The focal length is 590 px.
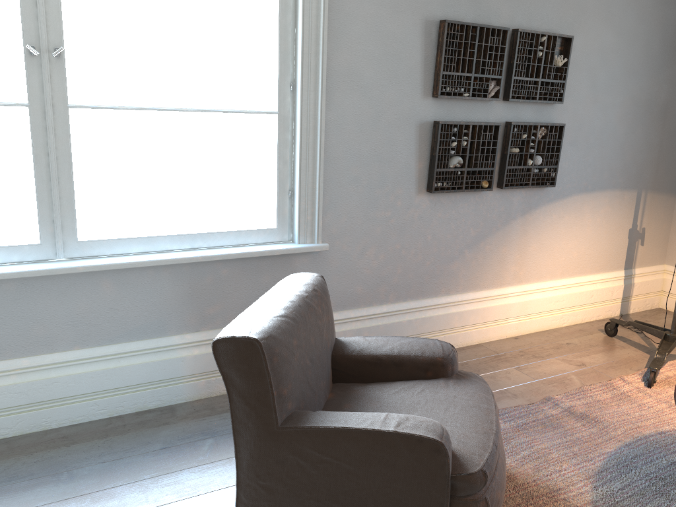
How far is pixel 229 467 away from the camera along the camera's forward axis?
247cm

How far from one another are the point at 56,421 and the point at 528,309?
2976 mm

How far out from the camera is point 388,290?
3.51 m

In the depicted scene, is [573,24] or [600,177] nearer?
[573,24]

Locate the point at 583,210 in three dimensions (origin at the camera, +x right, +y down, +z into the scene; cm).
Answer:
(174, -28, 416)

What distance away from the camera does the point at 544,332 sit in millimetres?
4149

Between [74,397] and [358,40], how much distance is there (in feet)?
7.37

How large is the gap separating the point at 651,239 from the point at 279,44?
11.1ft

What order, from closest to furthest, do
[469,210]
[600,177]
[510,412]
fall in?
[510,412] → [469,210] → [600,177]

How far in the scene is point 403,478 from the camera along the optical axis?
1777 mm

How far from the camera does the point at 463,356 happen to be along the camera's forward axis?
3.68 m

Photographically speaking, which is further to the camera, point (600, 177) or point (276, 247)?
point (600, 177)

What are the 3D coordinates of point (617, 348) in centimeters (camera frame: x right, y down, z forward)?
(187, 66, 391)

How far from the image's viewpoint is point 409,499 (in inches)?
70.4

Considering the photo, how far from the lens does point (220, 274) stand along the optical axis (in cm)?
298

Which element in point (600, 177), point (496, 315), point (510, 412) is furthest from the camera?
point (600, 177)

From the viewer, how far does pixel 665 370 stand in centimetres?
347

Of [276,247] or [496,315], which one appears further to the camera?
[496,315]

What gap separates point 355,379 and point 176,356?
101 centimetres

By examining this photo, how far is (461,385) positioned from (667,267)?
10.8ft

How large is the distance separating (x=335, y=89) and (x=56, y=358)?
6.18ft

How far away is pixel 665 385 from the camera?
3326mm

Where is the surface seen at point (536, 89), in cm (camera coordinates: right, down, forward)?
(123, -100, 364)
